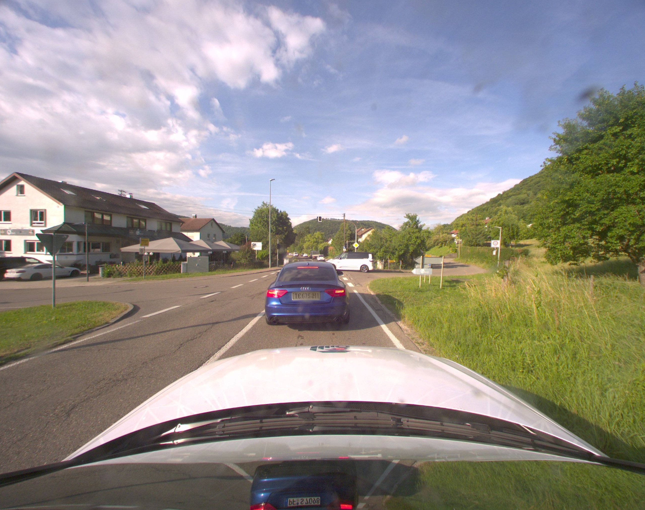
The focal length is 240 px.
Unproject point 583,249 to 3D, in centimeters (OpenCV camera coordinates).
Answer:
(1152, -23, 1046)

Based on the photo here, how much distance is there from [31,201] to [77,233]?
6219mm

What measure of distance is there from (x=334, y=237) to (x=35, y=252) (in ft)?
149

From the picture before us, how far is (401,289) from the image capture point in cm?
994

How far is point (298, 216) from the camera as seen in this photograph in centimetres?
4851

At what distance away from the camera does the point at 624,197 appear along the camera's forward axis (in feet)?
31.1

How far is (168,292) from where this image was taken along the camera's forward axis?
11.9 metres

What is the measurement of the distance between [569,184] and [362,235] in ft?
231

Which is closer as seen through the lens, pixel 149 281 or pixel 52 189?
pixel 149 281

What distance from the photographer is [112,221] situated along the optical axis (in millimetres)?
29652

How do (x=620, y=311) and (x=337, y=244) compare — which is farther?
(x=337, y=244)

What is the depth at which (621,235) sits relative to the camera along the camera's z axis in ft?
31.3

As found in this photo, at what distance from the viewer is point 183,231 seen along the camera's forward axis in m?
49.8

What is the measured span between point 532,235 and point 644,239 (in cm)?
322

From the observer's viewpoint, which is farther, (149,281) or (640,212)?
(149,281)

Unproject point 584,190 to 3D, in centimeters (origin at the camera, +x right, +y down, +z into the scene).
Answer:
(943, -227, 849)

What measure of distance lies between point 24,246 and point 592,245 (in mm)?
45199

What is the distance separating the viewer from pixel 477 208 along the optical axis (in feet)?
145

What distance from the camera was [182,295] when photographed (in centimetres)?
1078

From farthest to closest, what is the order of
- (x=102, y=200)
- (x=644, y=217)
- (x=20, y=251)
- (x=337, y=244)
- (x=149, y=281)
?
(x=337, y=244) → (x=102, y=200) → (x=20, y=251) → (x=149, y=281) → (x=644, y=217)

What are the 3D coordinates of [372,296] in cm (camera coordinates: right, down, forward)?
(185, 149, 875)

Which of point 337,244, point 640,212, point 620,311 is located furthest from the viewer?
point 337,244

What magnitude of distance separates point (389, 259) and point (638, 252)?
61.8 ft
